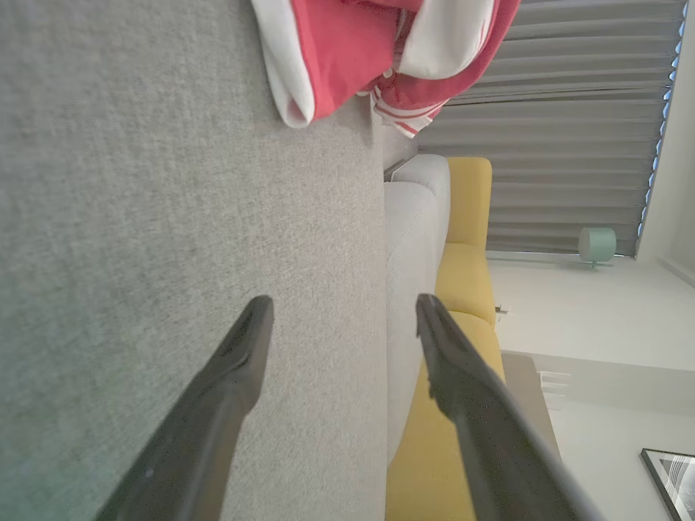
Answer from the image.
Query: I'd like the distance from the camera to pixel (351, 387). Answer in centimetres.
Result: 26.2 cm
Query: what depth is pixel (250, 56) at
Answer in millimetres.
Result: 134 mm
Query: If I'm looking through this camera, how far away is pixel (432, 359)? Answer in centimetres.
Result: 8.7 cm
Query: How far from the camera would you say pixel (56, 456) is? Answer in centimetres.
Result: 8.0 cm
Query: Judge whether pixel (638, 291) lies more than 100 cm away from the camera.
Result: Yes
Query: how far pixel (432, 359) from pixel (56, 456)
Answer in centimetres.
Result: 9.4 cm
